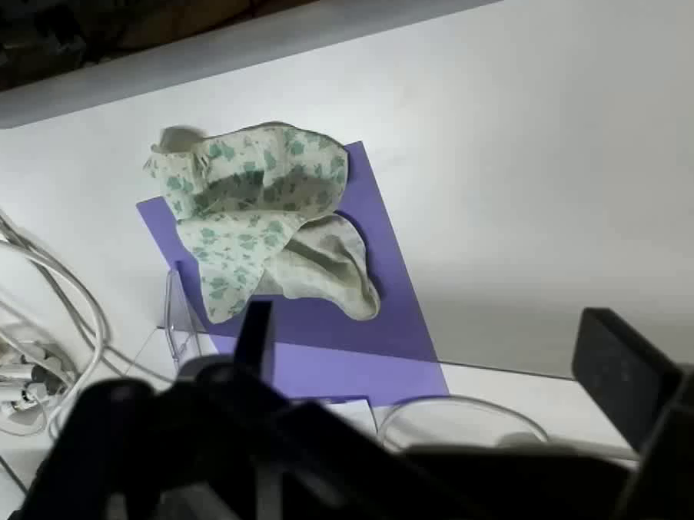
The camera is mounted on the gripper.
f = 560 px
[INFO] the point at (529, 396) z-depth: 63.6 cm
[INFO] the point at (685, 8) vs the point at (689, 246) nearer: The point at (685, 8)
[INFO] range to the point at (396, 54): 47.0 cm
